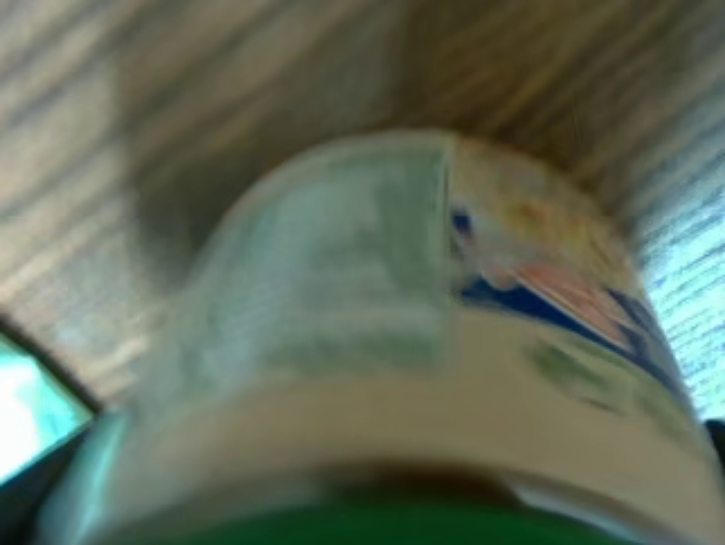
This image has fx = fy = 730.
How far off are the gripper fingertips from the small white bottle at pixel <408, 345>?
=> Something like 37 millimetres.
